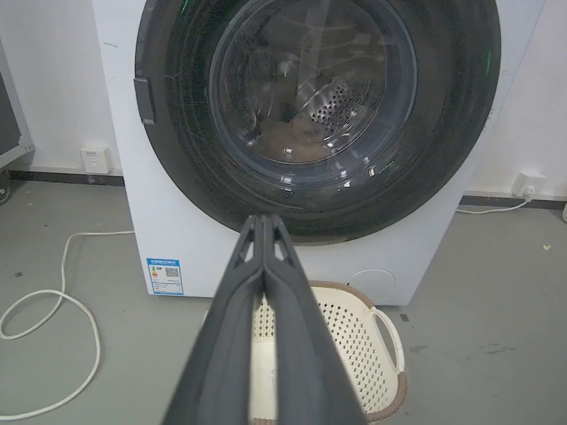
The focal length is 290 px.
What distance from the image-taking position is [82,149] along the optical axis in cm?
102.0

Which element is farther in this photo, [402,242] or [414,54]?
[402,242]

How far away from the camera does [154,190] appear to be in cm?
50.8

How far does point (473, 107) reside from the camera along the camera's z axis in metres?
0.401

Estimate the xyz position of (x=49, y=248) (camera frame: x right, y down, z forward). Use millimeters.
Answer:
(-682, 107, 795)

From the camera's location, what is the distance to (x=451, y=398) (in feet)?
1.865

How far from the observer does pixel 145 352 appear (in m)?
0.575

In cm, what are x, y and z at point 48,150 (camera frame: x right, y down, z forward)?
(-90.8, -24.0, 104.2)

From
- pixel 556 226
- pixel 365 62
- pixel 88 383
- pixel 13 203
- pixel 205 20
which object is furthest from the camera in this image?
pixel 556 226

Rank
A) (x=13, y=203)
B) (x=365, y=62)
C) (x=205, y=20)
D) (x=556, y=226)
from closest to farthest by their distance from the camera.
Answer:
(x=205, y=20)
(x=365, y=62)
(x=13, y=203)
(x=556, y=226)

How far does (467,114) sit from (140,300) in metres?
0.746

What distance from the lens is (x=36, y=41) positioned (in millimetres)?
839

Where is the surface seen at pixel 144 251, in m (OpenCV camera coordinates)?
(-0.287, 0.081, 0.584)

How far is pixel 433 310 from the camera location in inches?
29.55

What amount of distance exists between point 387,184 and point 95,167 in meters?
1.078

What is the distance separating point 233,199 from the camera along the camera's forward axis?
0.492 meters

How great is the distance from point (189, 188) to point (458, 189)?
476 mm

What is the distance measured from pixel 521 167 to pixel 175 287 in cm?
132.5

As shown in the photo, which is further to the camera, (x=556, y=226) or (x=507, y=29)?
(x=556, y=226)

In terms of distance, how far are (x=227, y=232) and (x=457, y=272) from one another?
2.336 ft

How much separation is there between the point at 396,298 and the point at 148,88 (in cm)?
66.0

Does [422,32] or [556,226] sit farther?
[556,226]

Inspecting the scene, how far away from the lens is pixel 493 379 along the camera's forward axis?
0.607m
